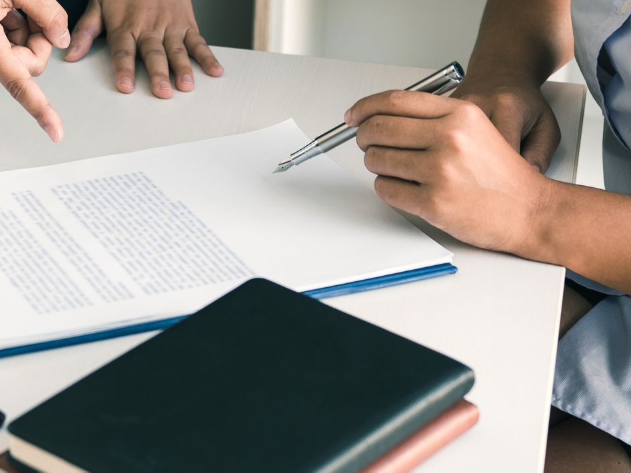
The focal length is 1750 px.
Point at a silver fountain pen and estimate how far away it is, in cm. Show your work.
Position in the image: (350, 132)
Endpoints: (274, 169), (462, 68)
Apparent size = √((462 − 274)² + (169 − 68)²) = 213 px
Actual size ≈ 13.1 cm
Depth = focal length × actual size / apparent size = 1750 × 13.1 / 213 = 107.6 cm
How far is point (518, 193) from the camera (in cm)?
97.7
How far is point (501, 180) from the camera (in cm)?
97.6
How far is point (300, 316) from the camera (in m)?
0.86
